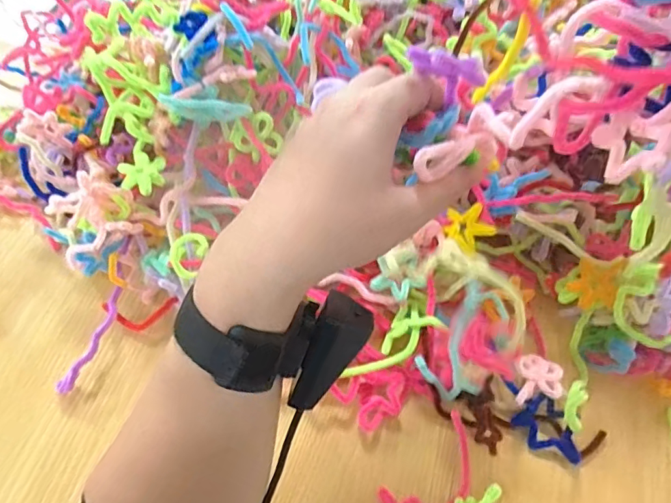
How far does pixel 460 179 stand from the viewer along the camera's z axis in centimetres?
27.2

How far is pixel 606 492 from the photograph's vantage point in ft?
1.288

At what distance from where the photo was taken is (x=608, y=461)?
40.6 centimetres

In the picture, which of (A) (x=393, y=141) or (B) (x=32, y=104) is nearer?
(A) (x=393, y=141)

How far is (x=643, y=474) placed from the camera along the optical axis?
0.403 metres

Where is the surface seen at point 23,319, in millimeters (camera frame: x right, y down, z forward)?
(-301, 65, 477)

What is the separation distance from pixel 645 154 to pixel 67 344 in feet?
1.547

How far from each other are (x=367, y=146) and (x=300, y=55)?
11.27 inches

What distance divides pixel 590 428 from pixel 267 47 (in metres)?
0.437

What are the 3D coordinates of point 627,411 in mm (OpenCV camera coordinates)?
(253, 138, 429)

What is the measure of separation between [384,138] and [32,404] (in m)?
0.393

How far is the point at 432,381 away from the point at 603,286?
0.165 meters

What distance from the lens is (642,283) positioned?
15.72 inches

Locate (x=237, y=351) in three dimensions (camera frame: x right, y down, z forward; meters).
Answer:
(-0.047, 0.048, 0.236)

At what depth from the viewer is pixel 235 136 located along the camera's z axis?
45.8 cm

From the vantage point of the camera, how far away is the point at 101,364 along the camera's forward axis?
44.5cm

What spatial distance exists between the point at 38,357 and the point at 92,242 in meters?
0.120

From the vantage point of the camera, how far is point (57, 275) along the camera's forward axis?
1.636 ft

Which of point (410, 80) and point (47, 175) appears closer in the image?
point (410, 80)

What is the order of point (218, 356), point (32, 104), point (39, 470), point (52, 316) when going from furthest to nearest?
point (32, 104) > point (52, 316) > point (39, 470) > point (218, 356)

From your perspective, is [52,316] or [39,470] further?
[52,316]

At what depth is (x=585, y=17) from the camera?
249 mm

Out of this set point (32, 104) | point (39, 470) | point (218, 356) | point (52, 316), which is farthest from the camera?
point (32, 104)
